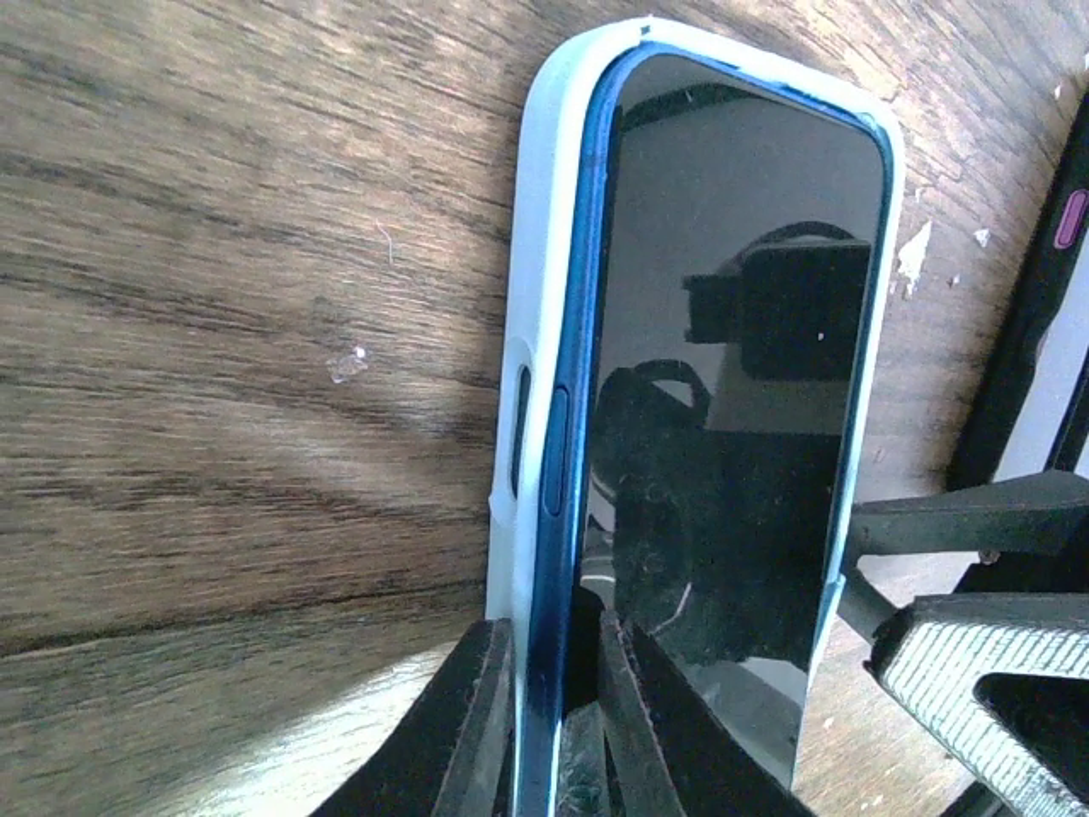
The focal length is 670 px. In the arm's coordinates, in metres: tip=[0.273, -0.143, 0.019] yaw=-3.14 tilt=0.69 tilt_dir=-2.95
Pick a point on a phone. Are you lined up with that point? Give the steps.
Phone: pixel (708, 191)
Where the gripper would land if lowered straight down: (555, 657)
Offset right in the image ≈ 0.025 m
Offset up in the image ≈ 0.063 m
Image right, in the arm's axes = (cos(yaw), sin(yaw)) = (cos(-3.14), sin(-3.14)) = (-1.000, -0.002)
Image up, in the arm's axes = (-sin(yaw), cos(yaw)) = (0.002, -1.000)
Move = offset right × image right + offset up × image up = 0.025 × (-1.000, -0.002) + 0.063 × (0.002, -1.000) = (-0.025, -0.063) m
New position = tip + move = (0.273, -0.143) + (-0.025, -0.063) = (0.248, -0.206) m
Distance to move = √((-0.025)² + (-0.063)²) = 0.068 m
Lined up (within 0.02 m)? 0.068 ≥ 0.02, so no
